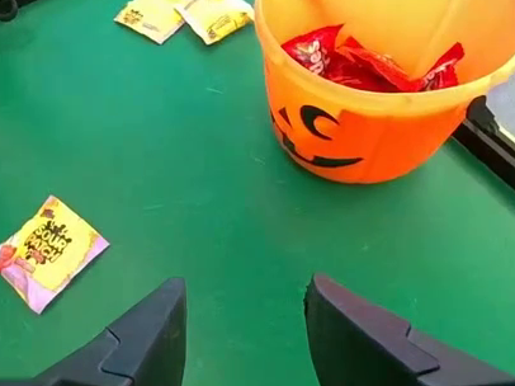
the orange pumpkin bucket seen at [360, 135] distance along gripper axis (centimeters): 18.8
sideways offset of the orange pumpkin bucket from fingertips (centimeters): 9.1 right
in-plane offset from the tool axis to the yellow candy packet seen at [217, 13] (centimeters): 0.4 left, 11.5 up
Vertical direction from the gripper axis to the orange pumpkin bucket in wrist view: up
